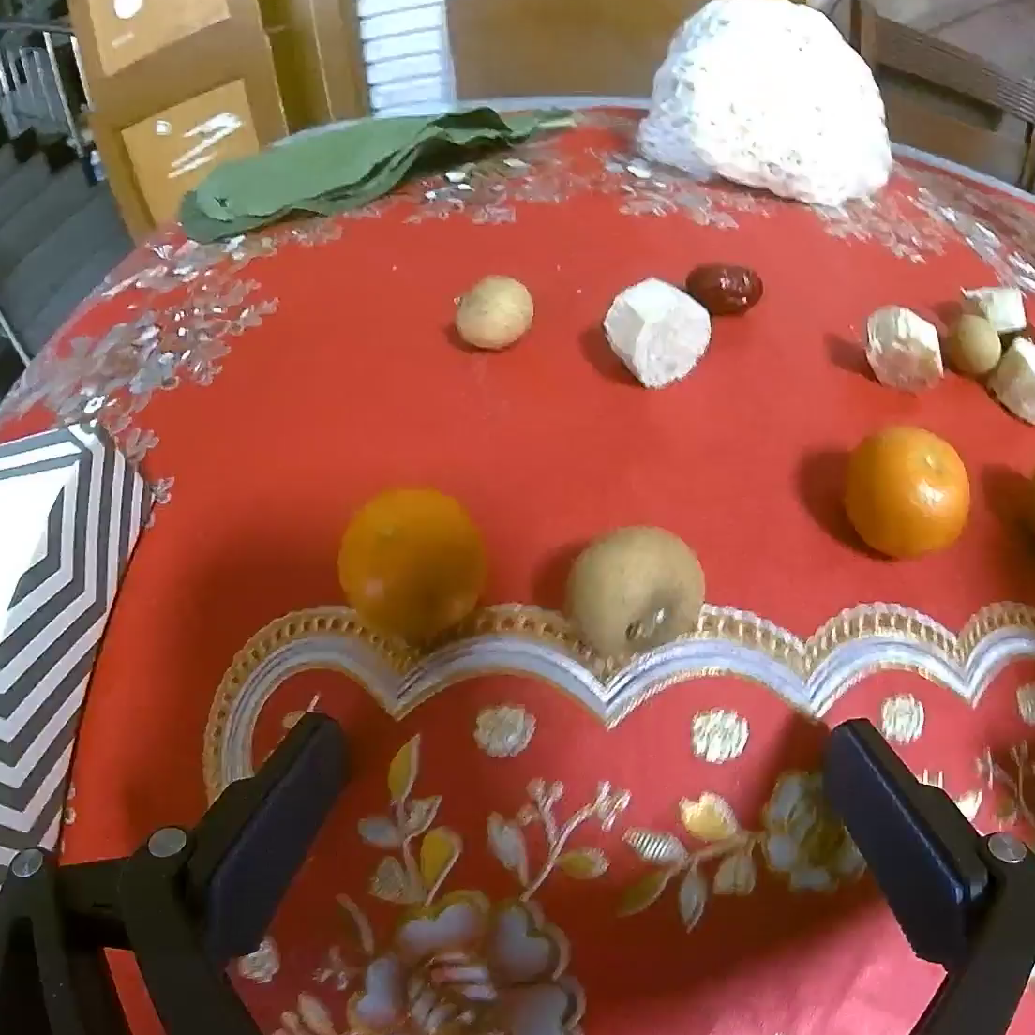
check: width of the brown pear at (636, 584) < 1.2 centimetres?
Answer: No
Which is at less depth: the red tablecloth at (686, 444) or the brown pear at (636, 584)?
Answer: The brown pear
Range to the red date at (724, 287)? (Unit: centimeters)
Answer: About 18.0 centimetres
